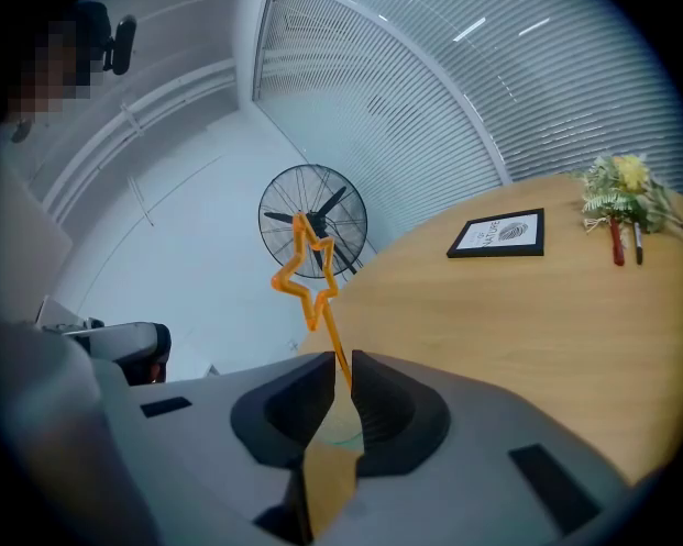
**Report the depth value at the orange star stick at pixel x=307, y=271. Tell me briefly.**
Roughly 119.8cm.

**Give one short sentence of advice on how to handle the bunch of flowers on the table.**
Hold it gently by the stems so the petals and leaves aren't crushed.

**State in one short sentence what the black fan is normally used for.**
It is used to move air and cool a room.

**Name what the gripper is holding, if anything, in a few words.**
An orange star-shaped wand.

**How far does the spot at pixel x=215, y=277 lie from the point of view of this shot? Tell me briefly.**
Approximately 116.6cm.

